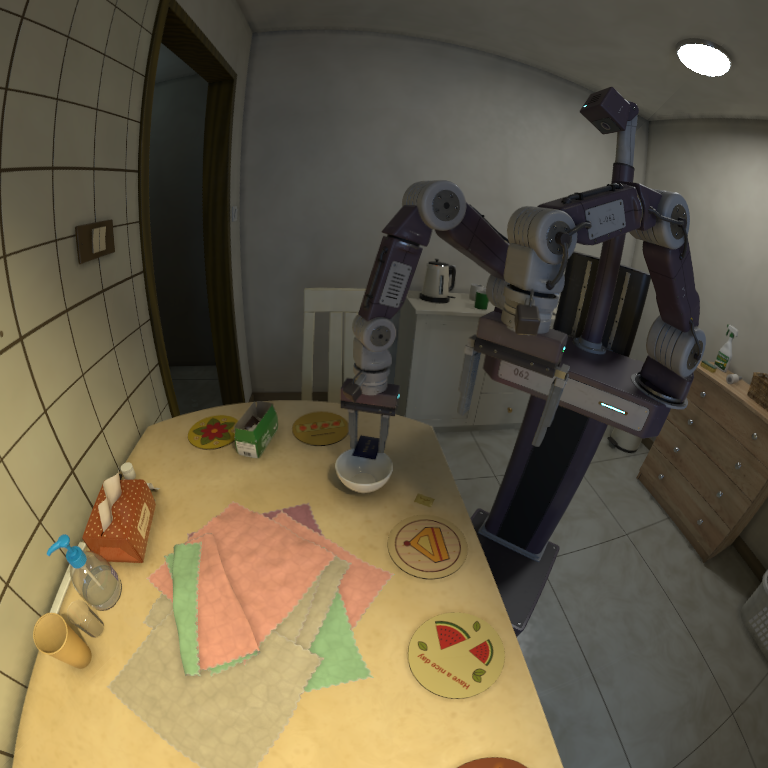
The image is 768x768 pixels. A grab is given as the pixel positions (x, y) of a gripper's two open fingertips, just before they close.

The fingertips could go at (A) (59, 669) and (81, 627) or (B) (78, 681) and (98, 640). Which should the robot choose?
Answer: A

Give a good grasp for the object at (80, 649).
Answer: [[61, 668], [80, 629]]

